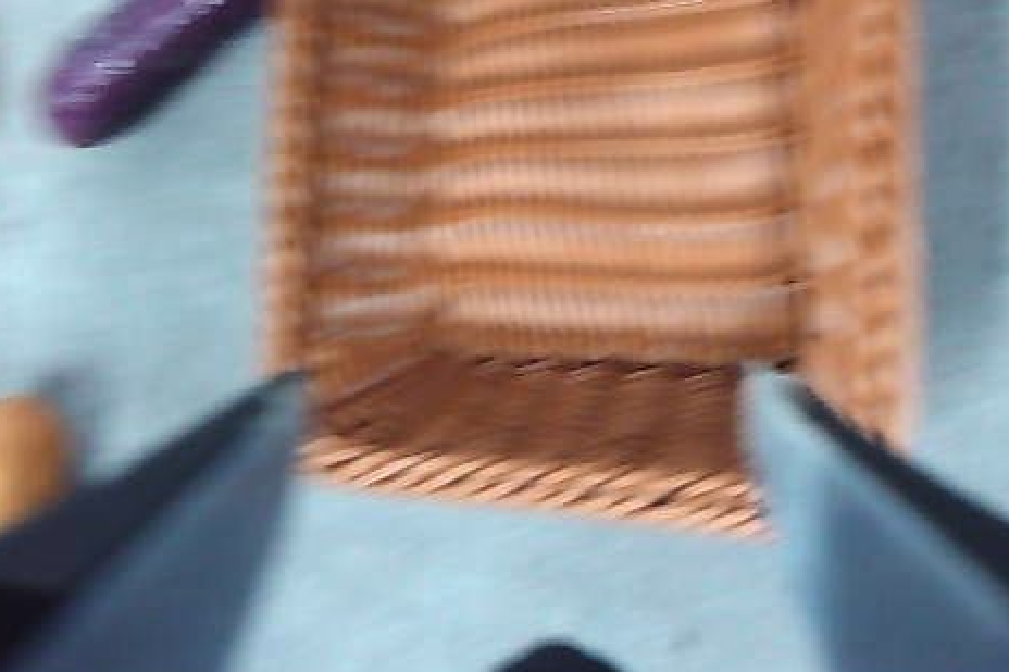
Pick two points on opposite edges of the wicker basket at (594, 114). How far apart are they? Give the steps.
Physical size ≈ 18.2 cm
Edge pixels: (275, 108), (912, 108)
Apparent size = 912 − 275 = 637 px
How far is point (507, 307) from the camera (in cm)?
33.4
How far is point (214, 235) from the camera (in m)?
0.397
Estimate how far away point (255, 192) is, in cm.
39.0
